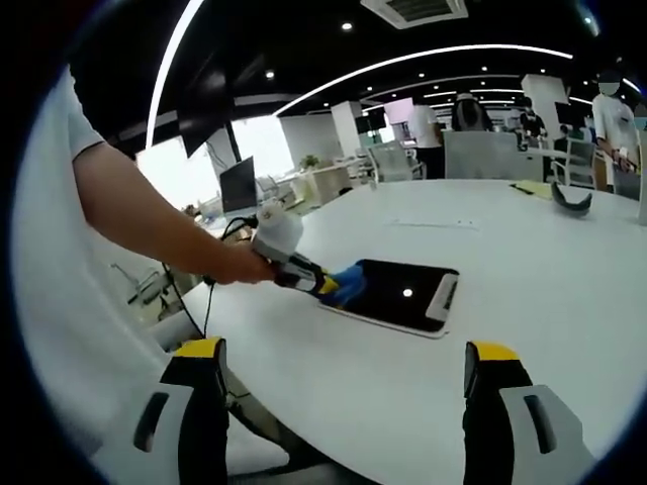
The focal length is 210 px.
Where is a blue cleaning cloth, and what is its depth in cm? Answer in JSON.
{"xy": [351, 280], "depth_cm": 40.3}
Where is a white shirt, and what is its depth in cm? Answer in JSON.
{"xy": [423, 118], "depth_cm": 183.7}
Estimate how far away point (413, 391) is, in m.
0.194
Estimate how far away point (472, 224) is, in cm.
49.8
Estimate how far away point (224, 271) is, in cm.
26.4
